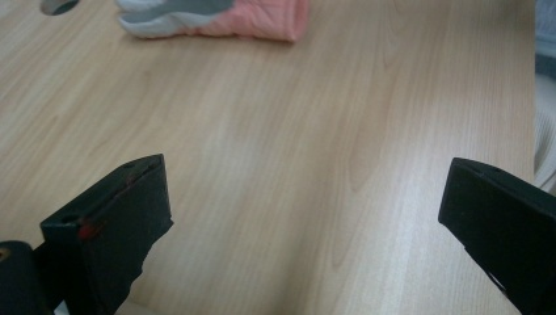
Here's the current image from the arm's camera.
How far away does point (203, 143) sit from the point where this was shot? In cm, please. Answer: 24.6
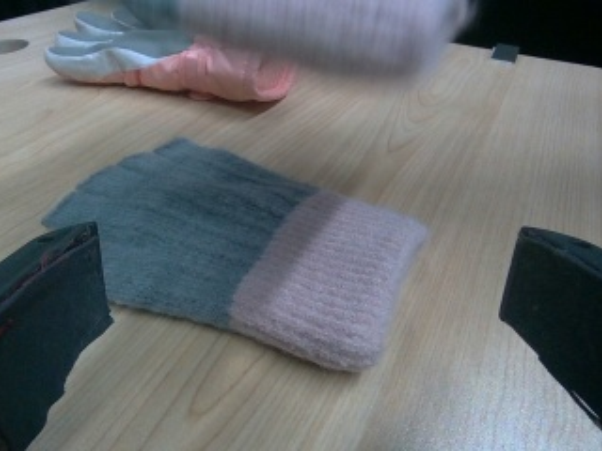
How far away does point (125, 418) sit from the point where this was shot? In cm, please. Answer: 11.9
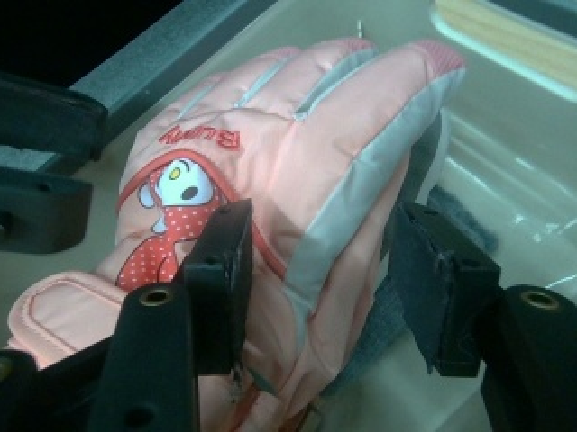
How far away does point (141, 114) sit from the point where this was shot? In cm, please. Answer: 18.0
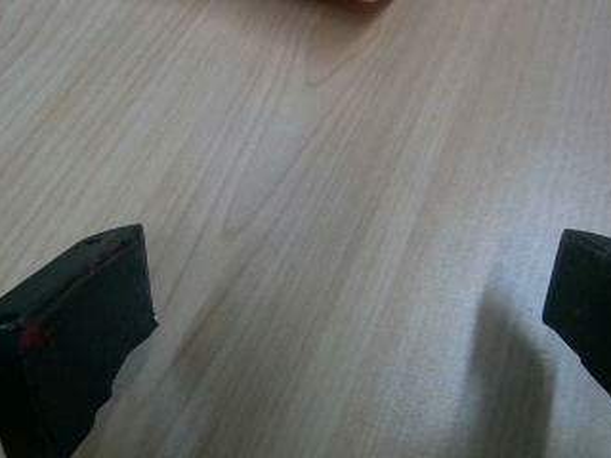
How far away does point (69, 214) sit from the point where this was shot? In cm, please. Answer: 12.2
